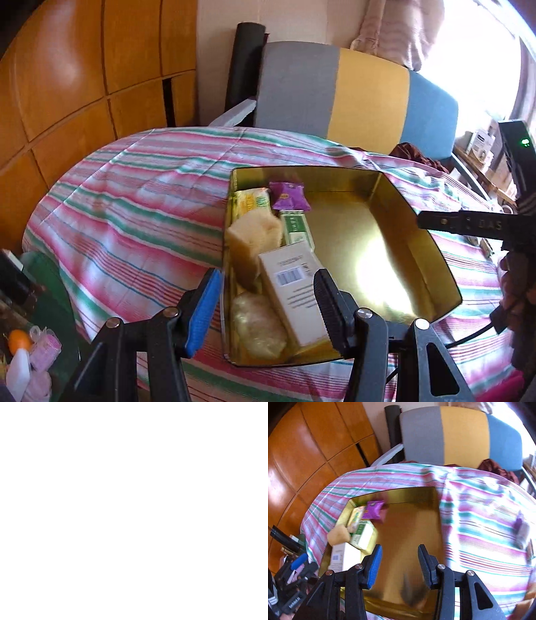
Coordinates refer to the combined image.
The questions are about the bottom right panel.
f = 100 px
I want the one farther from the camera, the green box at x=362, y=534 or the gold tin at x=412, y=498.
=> the gold tin
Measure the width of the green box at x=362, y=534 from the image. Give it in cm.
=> approx. 4.5cm
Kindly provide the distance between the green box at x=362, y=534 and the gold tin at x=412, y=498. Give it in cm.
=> approx. 16.4cm
